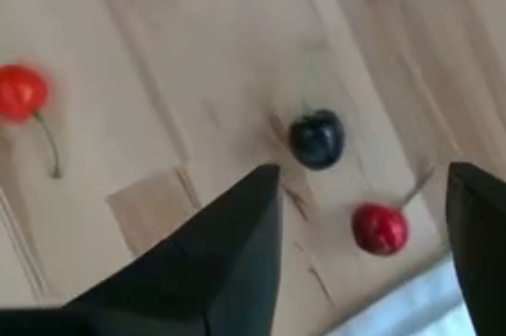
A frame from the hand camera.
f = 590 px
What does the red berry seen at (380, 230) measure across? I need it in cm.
2.3
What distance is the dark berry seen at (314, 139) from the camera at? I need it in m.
0.240
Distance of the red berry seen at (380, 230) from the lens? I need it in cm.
24.4
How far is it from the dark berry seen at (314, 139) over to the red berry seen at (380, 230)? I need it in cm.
4.8
